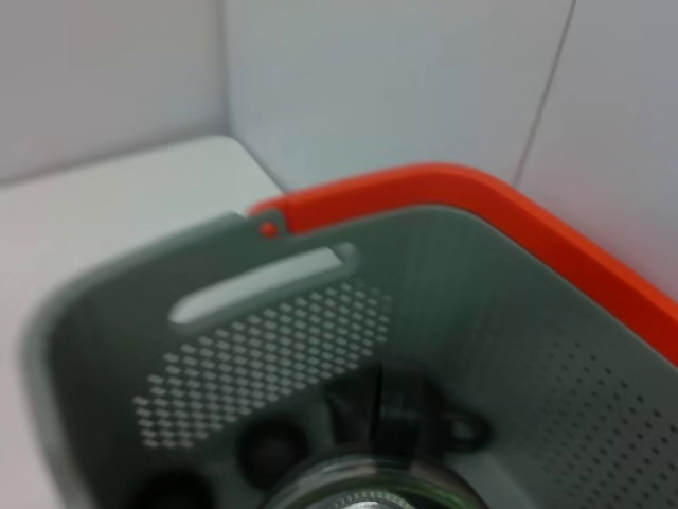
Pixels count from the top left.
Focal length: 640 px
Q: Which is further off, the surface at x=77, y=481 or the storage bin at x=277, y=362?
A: the storage bin at x=277, y=362
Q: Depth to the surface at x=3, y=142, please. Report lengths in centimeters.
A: 60.2 cm
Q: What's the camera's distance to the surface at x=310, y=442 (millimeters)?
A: 424 mm
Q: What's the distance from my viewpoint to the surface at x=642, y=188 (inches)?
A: 11.9 in
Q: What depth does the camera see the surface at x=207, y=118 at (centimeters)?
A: 70.0 cm
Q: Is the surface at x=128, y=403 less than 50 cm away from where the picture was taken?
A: yes
